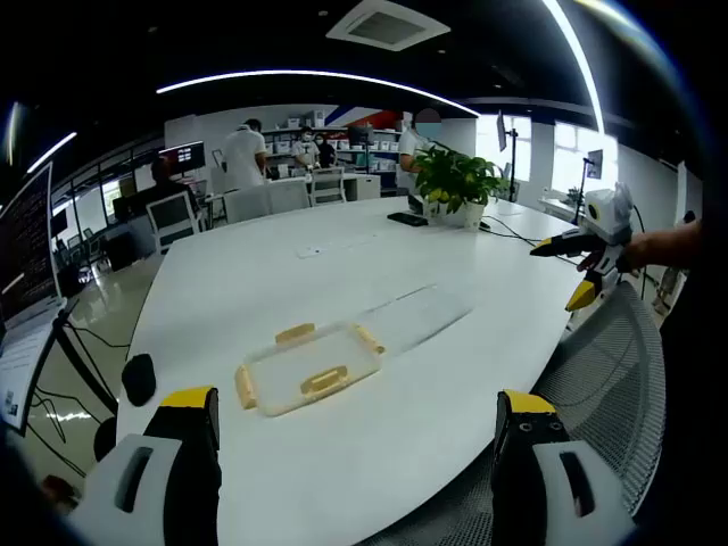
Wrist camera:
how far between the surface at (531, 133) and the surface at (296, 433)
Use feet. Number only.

20.6

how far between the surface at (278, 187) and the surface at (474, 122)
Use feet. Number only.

21.0

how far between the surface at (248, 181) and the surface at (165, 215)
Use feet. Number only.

3.2

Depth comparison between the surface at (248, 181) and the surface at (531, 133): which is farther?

surface at (531, 133)

